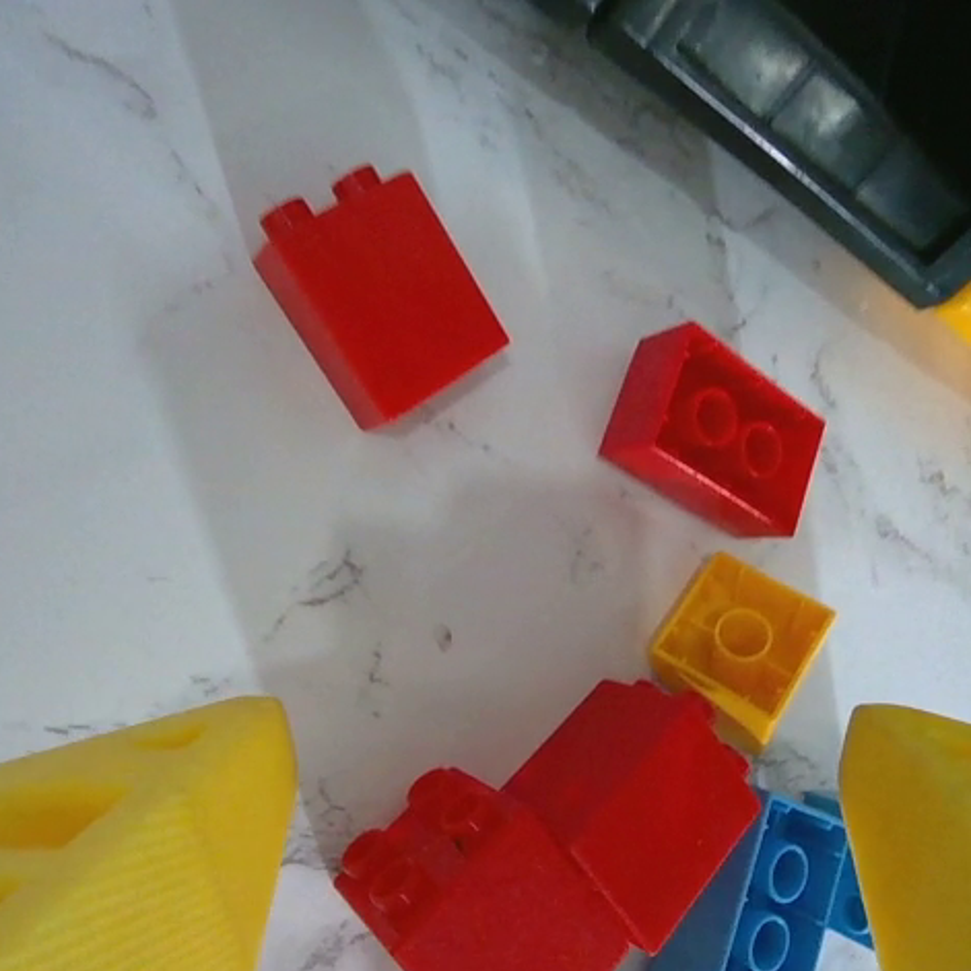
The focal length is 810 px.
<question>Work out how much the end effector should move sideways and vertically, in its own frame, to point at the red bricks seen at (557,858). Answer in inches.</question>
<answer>0.1 in left, 2.2 in down.</answer>
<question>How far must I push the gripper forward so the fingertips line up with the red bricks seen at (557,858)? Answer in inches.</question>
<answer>Approx. 1.0 in.</answer>
